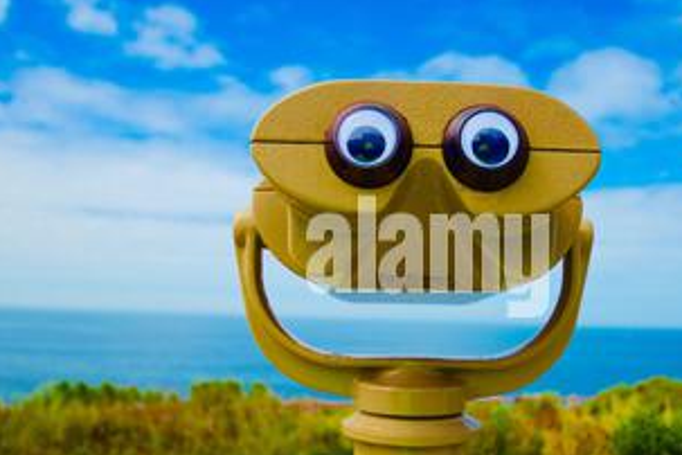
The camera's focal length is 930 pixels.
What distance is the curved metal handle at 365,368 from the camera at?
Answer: 46.5 inches.
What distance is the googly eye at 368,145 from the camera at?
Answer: 39.5 inches.
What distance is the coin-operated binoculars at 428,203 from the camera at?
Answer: 41.5 inches.
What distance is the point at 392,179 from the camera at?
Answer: 40.3 inches.
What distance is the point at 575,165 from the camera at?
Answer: 41.1 inches.
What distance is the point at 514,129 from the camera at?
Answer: 40.3 inches.
